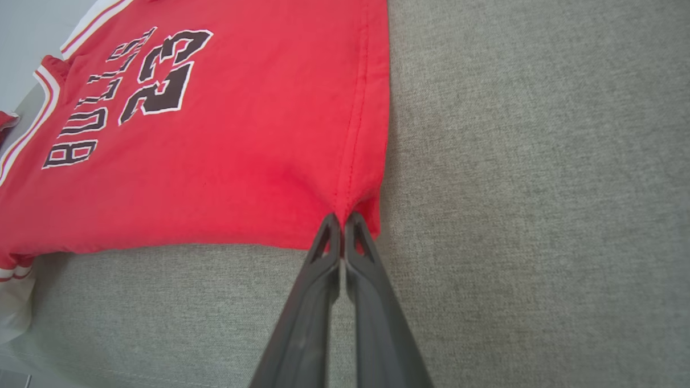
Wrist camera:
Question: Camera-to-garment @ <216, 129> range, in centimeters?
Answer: 16

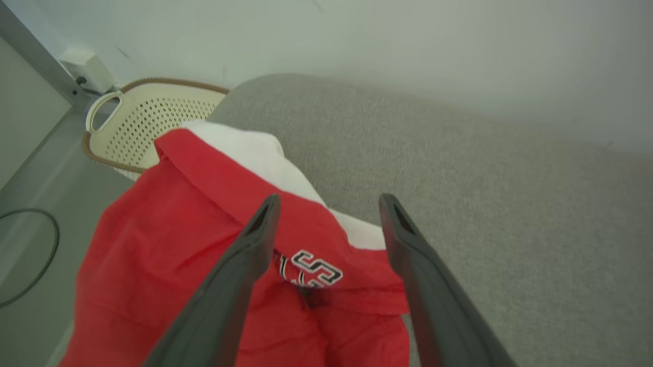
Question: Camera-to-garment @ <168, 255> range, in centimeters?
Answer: 15

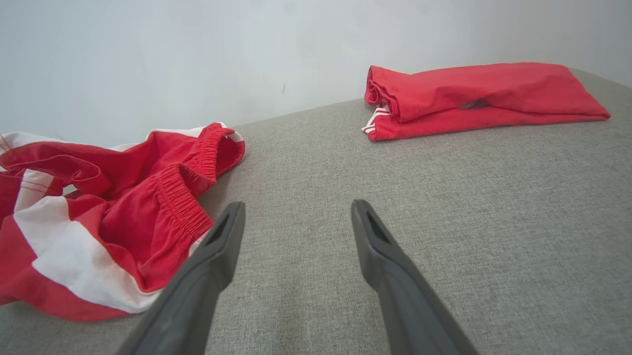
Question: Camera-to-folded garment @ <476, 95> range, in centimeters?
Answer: 25

